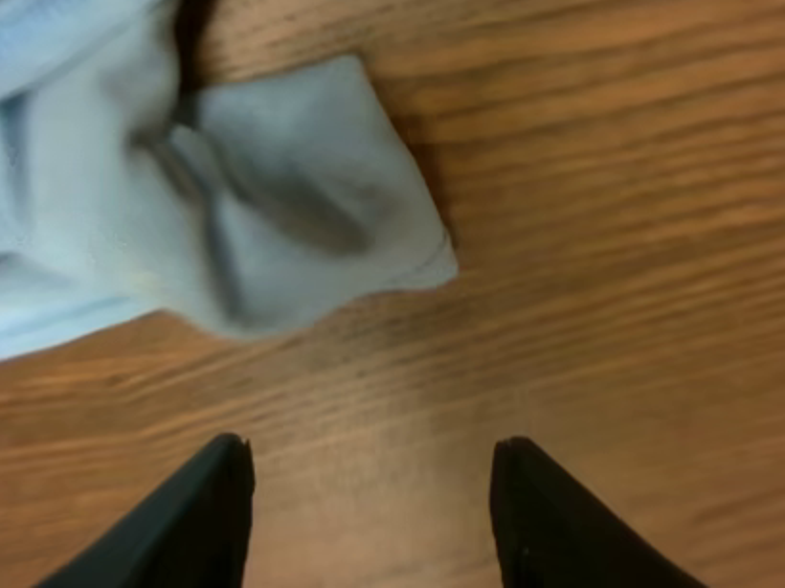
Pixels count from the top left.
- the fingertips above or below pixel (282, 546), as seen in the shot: above
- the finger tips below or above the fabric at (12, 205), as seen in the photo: below
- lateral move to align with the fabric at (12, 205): left: 0.09 m
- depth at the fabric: 0.16 m
